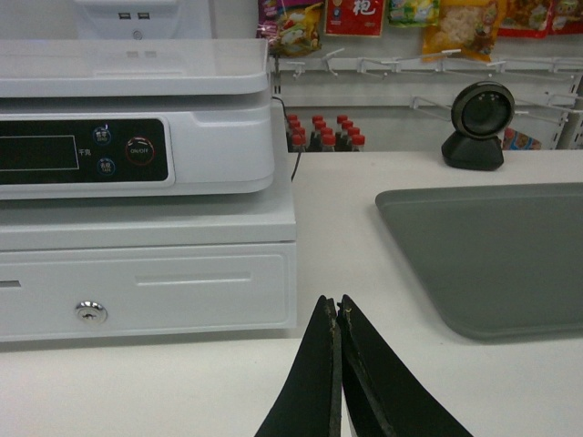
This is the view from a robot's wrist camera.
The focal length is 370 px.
**Question:** Quick one: depth of point x=311, y=81? Answer in inches. Tell me briefly.
**Answer:** Somewhere near 41.3 inches.

**Question:** Which is the closer of the two, point x=496, y=179 or point x=39, y=168? Tell me briefly.
**Answer:** Point x=39, y=168.

**Question:** i need the depth for point x=119, y=392
Answer in inches. Tell me briefly.
**Answer:** Close to 9.9 inches.

**Question:** Give me the range from the camera to point x=50, y=116. Answer in inches. Tell me briefly.
**Answer:** Somewhere near 8.2 inches.

**Question:** Which object lies further away from the lens, point x=373, y=348 or point x=170, y=279? Tell me briefly.
**Answer:** I think point x=170, y=279.

